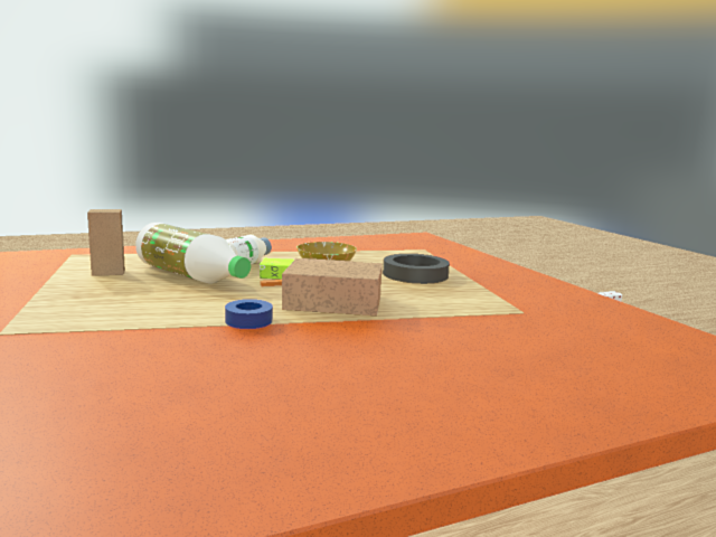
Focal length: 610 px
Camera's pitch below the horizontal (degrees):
14
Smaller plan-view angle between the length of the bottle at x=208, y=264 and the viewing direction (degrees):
52
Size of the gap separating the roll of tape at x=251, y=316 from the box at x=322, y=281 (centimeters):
3.0
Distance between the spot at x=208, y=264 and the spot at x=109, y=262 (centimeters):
16.8
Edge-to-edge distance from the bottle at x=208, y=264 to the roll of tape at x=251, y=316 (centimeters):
8.9
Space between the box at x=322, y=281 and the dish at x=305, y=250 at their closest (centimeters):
11.6
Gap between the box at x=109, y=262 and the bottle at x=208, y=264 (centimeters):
1.9
